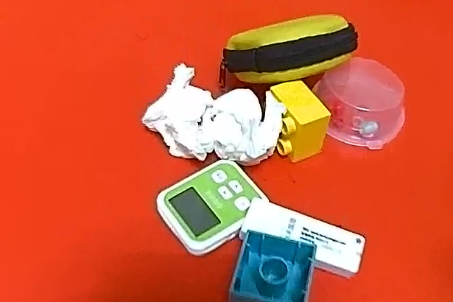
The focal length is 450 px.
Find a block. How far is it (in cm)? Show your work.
Location: (298, 120)
Opposite edges: (295, 80), (307, 158)
Size in the image = √((307 - 295)² + (158 - 80)²) = 79 px
Actual size ≈ 4.3 cm
Distance = focal length · actual size / size in the image = 450 · 4.3 / 79 = 24.5 cm
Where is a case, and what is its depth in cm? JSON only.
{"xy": [291, 48], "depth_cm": 22.9}
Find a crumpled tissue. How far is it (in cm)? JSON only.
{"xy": [210, 126], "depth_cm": 23.0}
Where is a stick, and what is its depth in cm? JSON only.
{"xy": [306, 238], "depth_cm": 21.0}
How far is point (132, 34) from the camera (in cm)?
30.4
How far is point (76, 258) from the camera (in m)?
0.20
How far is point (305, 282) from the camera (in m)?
0.19
